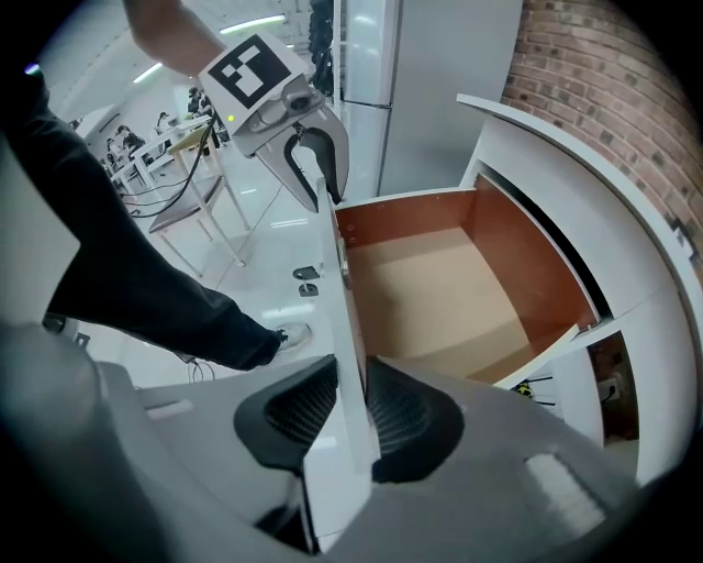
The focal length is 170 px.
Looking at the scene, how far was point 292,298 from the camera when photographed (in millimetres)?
744

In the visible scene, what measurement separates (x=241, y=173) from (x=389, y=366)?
240.7 cm

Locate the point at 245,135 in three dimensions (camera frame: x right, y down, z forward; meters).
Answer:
(-0.106, -0.139, 0.121)

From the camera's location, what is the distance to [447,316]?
231mm

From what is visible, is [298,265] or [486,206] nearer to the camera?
[486,206]

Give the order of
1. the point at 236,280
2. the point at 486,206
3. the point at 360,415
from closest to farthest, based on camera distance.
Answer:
the point at 360,415 < the point at 486,206 < the point at 236,280

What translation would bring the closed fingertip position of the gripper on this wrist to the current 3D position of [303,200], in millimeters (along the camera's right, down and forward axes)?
(-49, -139, 75)

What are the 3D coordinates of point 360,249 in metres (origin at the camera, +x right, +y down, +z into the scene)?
(0.017, -0.047, 0.306)

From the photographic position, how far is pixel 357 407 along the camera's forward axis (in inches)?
3.76

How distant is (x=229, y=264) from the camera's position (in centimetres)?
84.4

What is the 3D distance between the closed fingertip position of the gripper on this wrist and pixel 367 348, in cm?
13.2

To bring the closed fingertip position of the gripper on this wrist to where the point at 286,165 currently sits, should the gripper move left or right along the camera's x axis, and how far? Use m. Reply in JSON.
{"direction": "left", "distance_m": 0.064}

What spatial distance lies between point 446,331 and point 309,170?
5.823 ft

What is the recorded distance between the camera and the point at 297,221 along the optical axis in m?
1.052

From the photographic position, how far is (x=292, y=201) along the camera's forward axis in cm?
118.8

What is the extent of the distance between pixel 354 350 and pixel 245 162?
9.128 feet

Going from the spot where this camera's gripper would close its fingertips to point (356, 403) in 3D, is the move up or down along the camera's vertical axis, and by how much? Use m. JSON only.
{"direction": "down", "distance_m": 0.034}

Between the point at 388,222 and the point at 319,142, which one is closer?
the point at 319,142

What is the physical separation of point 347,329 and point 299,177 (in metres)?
0.167

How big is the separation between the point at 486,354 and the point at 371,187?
648mm

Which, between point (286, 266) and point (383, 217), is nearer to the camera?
point (383, 217)

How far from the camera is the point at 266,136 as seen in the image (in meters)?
0.130

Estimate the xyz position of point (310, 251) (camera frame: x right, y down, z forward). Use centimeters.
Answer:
(-23.1, -12.8, 90.7)

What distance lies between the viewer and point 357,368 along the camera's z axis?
0.344 ft

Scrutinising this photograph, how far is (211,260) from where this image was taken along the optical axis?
0.862m

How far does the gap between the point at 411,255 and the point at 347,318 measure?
215 millimetres

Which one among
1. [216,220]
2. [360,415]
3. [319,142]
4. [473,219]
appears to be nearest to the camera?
[360,415]
